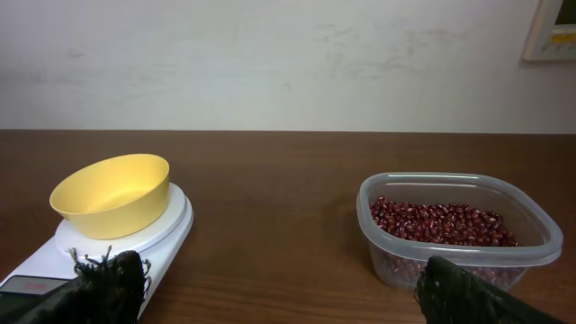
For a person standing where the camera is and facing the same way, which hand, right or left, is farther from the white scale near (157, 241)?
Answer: Right
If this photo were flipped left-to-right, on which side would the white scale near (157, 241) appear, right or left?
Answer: Right
